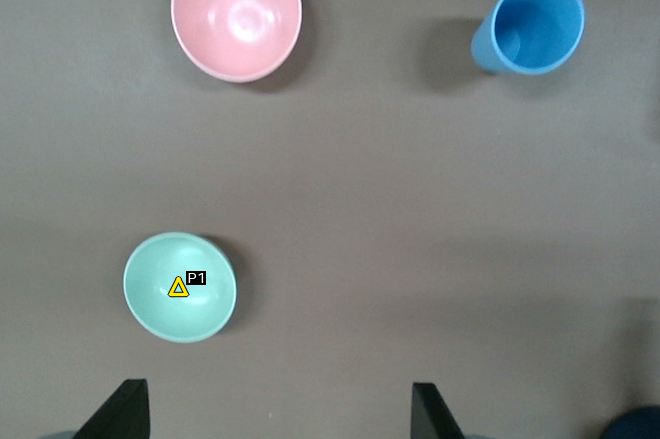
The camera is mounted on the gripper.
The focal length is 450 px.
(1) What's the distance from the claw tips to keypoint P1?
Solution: ~17.5 in
